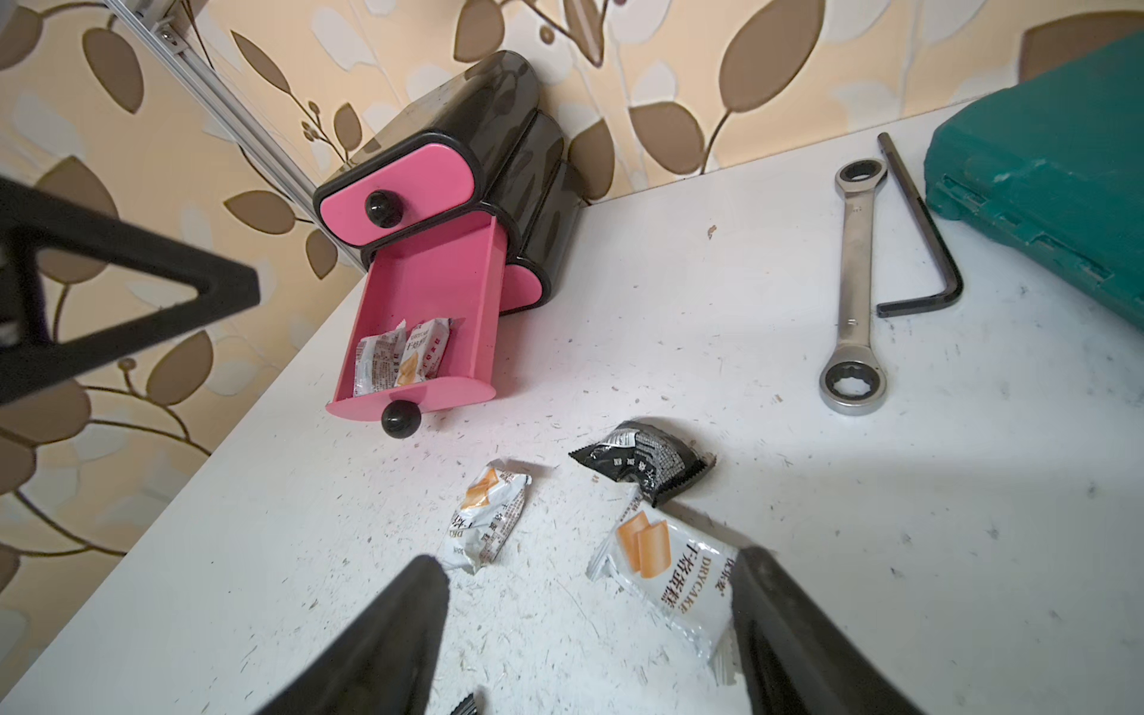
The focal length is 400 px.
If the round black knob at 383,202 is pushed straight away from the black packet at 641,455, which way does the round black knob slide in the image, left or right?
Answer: left
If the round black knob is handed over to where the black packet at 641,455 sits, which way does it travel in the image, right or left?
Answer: right
